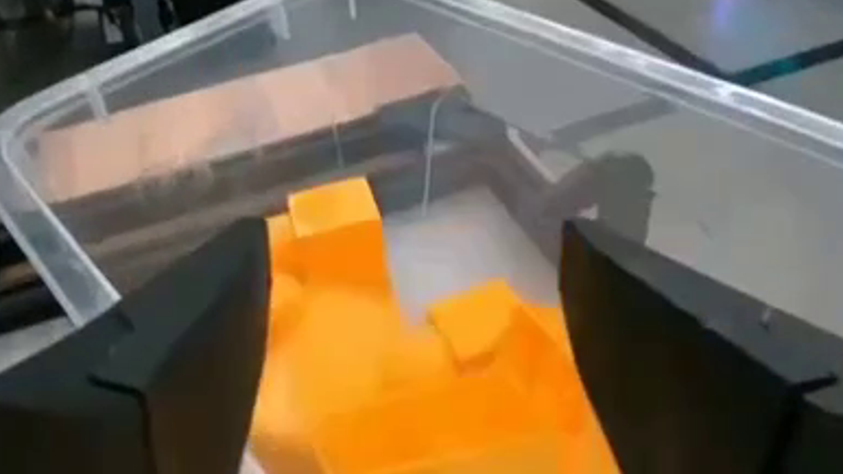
Question: Tool tip moves 30 centimetres along its heading. Still short of the orange block at (335, 217) afterwards? Write 1 for yes and 0 for no.
Answer: 0

Question: Relative to the gripper, is the orange block at (335, 217) on the left? Write 1 for yes and 0 for no.
Answer: 1

